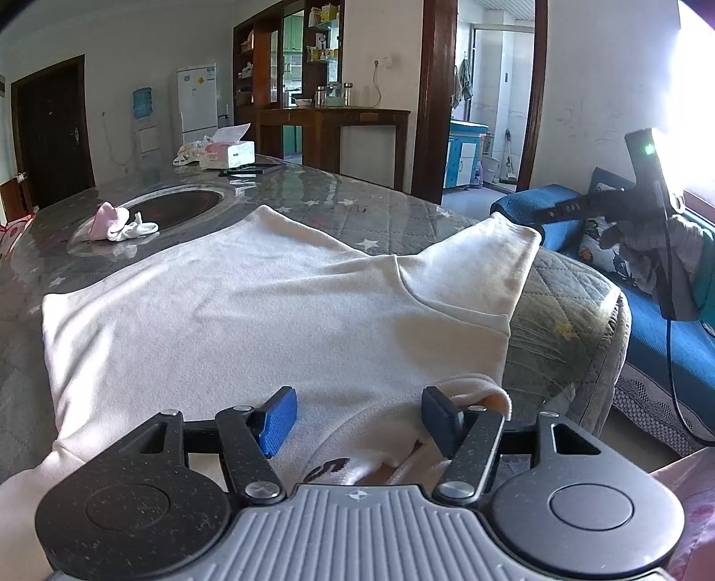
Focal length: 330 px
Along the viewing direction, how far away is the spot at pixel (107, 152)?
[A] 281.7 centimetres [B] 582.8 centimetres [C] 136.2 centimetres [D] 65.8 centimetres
[A]
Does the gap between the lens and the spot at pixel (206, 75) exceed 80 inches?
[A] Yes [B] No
[A]
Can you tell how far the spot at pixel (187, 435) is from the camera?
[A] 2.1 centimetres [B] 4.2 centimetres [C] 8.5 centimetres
[C]
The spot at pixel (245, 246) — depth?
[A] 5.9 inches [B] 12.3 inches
[B]
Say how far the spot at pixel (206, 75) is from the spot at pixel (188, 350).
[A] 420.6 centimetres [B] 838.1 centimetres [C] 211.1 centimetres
[A]
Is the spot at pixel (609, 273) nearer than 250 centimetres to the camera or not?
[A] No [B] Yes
[B]
